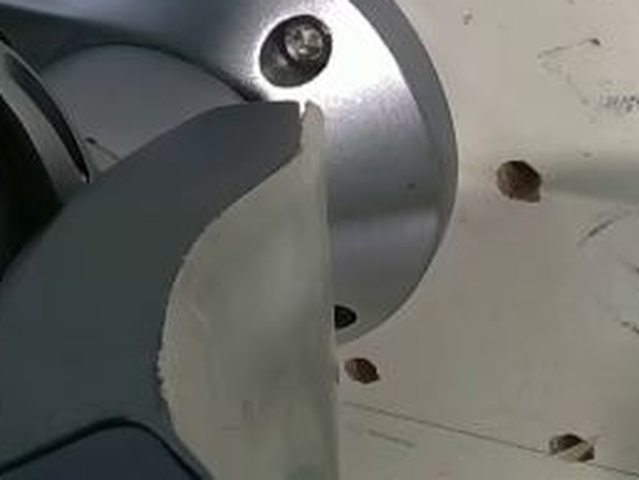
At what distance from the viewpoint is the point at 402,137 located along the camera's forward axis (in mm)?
181

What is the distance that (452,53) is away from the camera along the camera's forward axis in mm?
179

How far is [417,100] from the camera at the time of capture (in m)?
0.178

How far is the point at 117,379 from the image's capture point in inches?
3.09

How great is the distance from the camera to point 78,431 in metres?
0.075

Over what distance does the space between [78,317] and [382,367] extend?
155 mm

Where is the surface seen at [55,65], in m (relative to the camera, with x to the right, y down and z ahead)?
(-0.052, -0.034, 0.189)

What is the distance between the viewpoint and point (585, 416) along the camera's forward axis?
0.711ft

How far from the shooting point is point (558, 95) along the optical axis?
0.175 m

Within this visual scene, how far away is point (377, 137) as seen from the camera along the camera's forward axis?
181 millimetres

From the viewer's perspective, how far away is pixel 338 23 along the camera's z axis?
17.2cm

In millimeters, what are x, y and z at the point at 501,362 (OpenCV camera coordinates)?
(41, 27, 217)

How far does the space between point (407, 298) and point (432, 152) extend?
0.037 metres

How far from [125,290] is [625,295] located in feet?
0.435

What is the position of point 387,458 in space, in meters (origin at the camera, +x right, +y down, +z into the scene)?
(0.018, 0.056, 0.252)
